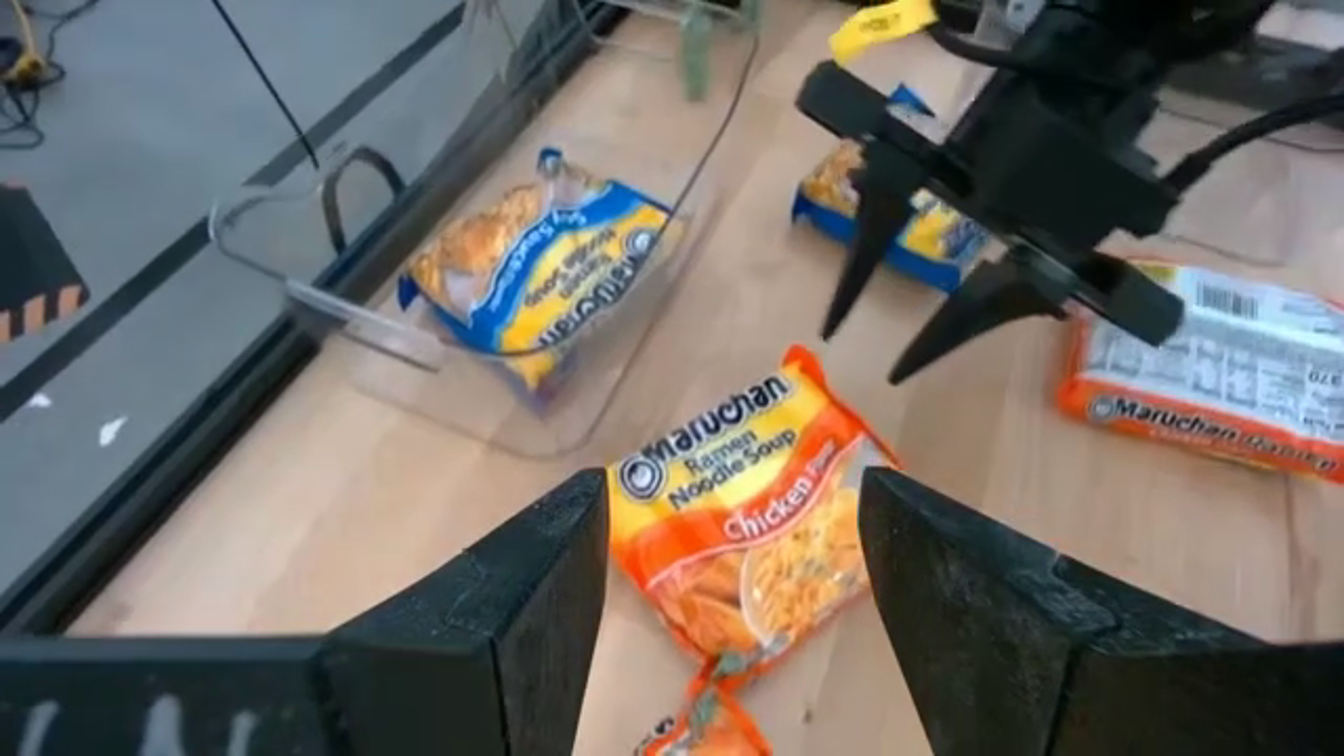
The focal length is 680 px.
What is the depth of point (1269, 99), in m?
0.49
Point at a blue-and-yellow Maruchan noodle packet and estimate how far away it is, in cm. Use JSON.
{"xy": [526, 271], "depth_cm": 35.1}
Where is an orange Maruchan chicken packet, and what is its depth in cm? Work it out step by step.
Position in the image: (736, 494)
Edge pixels: (649, 596), (866, 429)
Apparent span = sqrt((866 - 649)^2 + (596 - 429)^2) = 274 px
Real span ≈ 12.4 cm
Depth = focal length * real span / apparent span = 680 * 12.4 / 274 = 30.8 cm
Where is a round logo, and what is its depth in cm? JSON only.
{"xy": [641, 475], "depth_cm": 29.5}
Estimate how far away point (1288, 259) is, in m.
0.42
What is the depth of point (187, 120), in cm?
174.3
